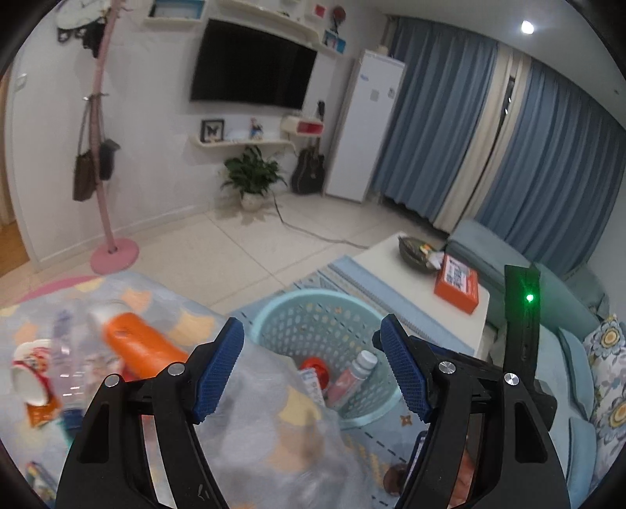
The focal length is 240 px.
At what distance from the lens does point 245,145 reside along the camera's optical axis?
5.838 feet

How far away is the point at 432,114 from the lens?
1988 millimetres

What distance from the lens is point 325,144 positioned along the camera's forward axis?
8.052 feet

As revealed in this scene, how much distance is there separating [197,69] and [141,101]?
1.335 feet

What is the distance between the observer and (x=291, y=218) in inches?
81.02

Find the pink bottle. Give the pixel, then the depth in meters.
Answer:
(350, 381), 0.425 meters

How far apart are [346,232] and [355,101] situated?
1331 millimetres

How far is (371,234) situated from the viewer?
7.146 ft

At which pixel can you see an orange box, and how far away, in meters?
[455, 281], 0.970 meters

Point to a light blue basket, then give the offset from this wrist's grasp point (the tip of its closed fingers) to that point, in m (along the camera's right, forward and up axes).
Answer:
[270, 313], offset (-0.072, 0.267, -0.056)

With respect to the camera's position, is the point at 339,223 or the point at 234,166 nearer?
the point at 234,166

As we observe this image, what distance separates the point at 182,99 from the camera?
1.15 m

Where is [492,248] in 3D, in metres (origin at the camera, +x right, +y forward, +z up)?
(1.478, 1.581, 0.090)

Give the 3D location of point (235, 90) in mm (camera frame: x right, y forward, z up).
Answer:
(-553, 1338, 1197)

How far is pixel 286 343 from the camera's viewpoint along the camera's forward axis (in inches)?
19.53

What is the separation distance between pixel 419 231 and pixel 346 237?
1.07m

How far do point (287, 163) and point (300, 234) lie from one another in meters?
0.85

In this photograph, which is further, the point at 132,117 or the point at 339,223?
the point at 339,223

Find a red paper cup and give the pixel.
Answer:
(29, 371)

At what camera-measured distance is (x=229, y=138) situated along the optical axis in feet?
5.33

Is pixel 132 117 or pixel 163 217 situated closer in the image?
pixel 132 117

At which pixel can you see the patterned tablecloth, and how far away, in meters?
[187,313], 0.252 meters

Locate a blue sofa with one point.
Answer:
[563, 297]
